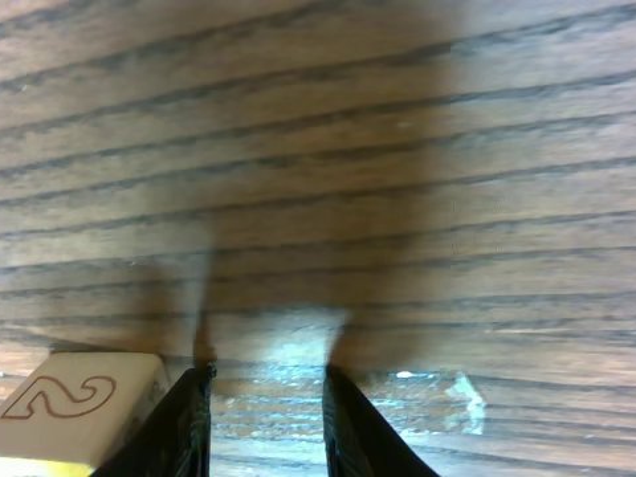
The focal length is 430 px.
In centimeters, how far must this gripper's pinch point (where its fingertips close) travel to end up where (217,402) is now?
1.7

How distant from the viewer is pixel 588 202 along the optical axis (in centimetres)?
7.8

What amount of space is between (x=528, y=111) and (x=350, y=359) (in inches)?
2.28

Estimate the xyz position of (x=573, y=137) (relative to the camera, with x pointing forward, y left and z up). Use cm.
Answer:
(7.4, -4.1, 1.7)

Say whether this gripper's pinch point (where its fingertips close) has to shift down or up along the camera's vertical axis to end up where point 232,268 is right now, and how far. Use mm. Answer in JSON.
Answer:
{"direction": "up", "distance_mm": 28}

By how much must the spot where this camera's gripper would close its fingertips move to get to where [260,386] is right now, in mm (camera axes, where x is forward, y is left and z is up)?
(4, 4, 0)

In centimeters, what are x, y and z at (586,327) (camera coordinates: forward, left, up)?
(8.8, -5.2, -1.7)

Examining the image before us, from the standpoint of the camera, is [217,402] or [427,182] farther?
[217,402]

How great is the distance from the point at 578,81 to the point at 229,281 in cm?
7.0

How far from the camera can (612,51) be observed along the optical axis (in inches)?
2.70

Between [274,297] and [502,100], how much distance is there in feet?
0.179

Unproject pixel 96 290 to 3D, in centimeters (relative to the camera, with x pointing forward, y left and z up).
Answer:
(9.0, 4.9, -1.2)

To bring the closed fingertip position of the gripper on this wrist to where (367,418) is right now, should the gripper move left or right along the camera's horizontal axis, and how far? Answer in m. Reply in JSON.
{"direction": "right", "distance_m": 0.017}

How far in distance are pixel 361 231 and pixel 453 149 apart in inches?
0.84

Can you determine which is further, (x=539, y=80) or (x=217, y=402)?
(x=217, y=402)

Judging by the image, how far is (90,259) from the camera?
0.087 metres

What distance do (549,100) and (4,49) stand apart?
9.3cm

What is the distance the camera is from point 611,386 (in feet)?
0.305

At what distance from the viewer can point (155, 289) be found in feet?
0.293

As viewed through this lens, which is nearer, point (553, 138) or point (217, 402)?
point (553, 138)

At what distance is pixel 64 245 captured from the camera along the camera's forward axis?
0.086 meters

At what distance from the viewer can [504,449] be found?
0.102 meters

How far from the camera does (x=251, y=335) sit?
93 millimetres

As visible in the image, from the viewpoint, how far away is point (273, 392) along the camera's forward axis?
0.324 feet
